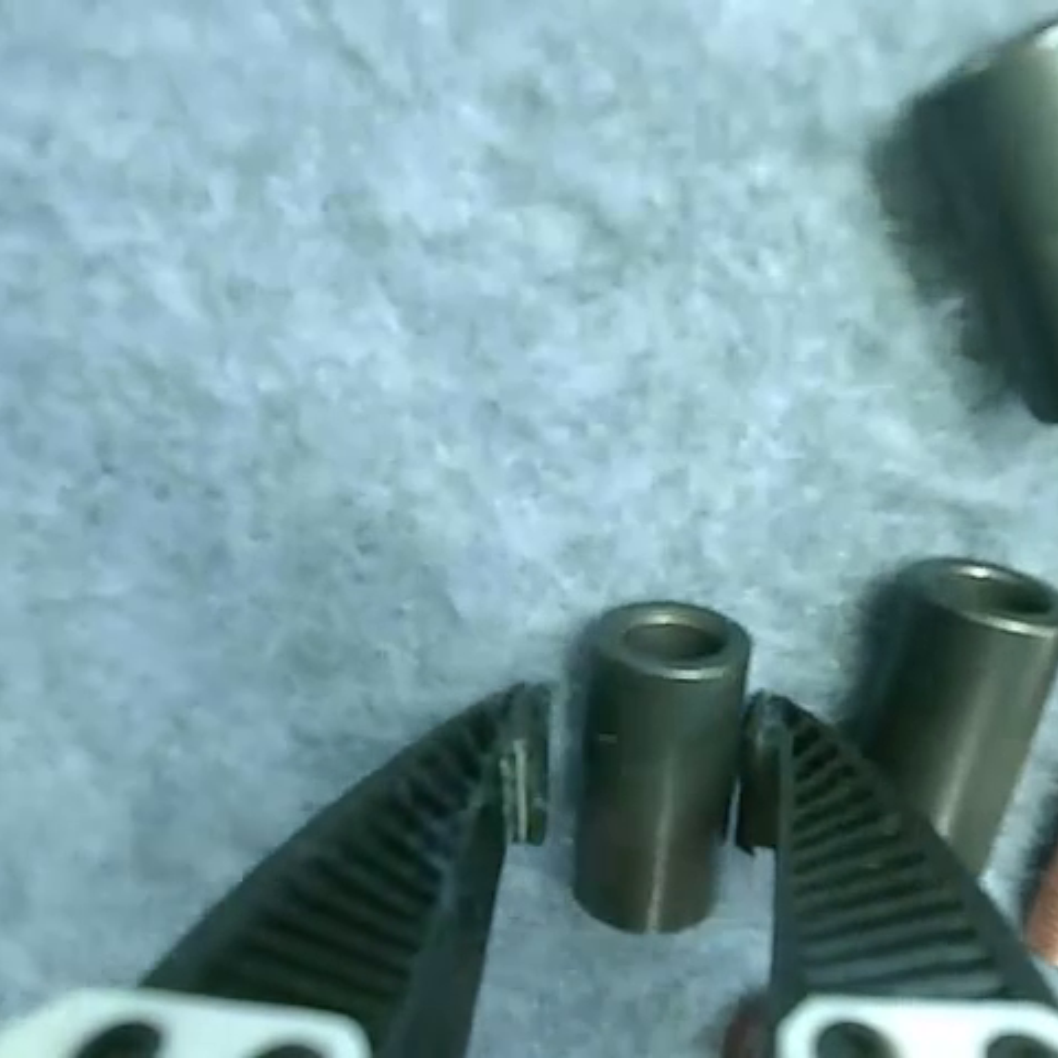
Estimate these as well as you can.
Would you mind estimating how wide the sleeve is, in inches? Answer in JSON.
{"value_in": 0.7}
